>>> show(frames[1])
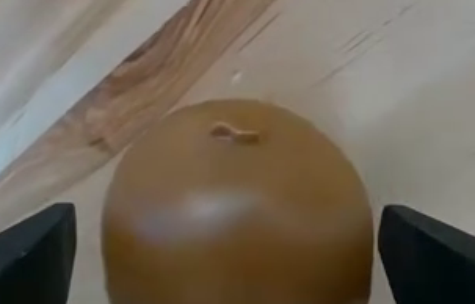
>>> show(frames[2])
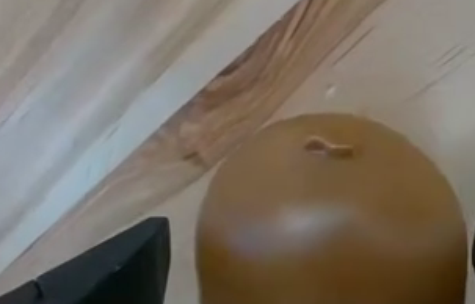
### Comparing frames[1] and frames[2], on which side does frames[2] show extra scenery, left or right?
left

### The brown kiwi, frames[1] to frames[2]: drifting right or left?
right

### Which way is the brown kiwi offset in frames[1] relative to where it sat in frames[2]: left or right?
left

